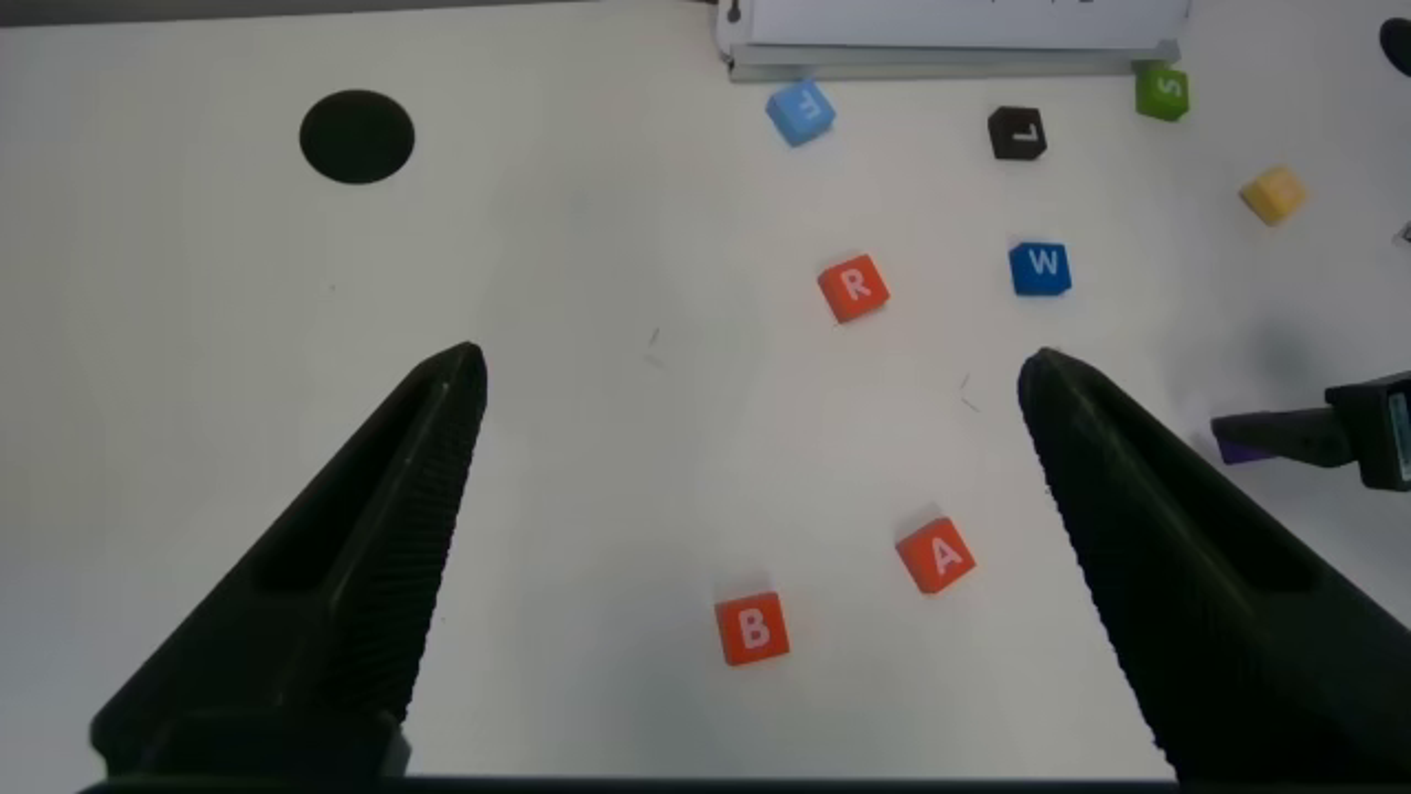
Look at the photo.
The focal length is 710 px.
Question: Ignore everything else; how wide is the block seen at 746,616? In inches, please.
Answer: 1.2 inches

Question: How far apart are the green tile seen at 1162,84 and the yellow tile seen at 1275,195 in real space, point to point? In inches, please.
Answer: 4.2 inches

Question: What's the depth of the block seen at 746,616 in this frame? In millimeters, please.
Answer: 345 millimeters

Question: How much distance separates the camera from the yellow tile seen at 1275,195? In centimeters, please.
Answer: 48.4 centimeters

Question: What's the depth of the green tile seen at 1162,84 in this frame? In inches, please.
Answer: 19.2 inches

